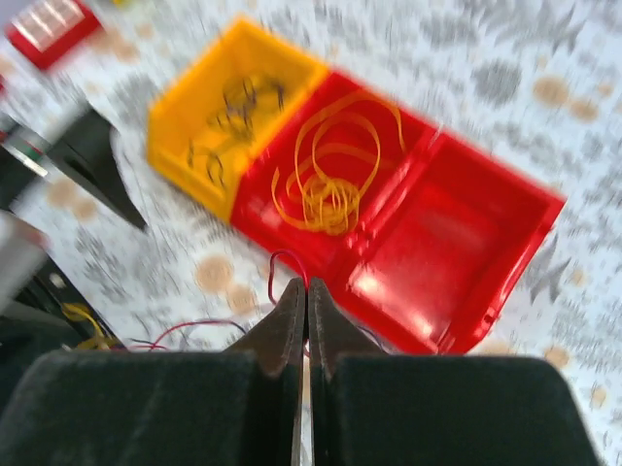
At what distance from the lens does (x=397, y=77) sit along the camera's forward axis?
1.484ft

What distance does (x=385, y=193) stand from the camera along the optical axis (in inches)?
12.89

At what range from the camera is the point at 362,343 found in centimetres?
8.2

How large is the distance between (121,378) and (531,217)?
1.204 ft

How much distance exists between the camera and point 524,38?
1.491ft

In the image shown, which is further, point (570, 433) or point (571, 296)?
point (571, 296)

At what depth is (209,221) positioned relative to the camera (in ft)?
1.369

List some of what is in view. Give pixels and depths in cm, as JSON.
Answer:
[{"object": "red plastic bin", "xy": [466, 252], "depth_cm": 38.4}, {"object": "adjoining yellow plastic bin", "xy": [186, 116], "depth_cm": 40.5}]

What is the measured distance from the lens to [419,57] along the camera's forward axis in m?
0.458

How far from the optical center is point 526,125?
42.1cm

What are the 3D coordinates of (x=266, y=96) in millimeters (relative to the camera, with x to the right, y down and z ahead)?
(-51, -162, 440)

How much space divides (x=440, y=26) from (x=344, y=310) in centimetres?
37.2

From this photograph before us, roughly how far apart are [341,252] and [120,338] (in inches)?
9.72

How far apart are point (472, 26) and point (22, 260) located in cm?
52.3

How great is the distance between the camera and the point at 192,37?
0.495 metres

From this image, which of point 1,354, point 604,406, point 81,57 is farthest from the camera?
point 81,57

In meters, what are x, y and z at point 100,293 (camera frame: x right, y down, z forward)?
(-0.224, 0.060, 0.404)

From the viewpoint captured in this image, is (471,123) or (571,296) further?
(471,123)
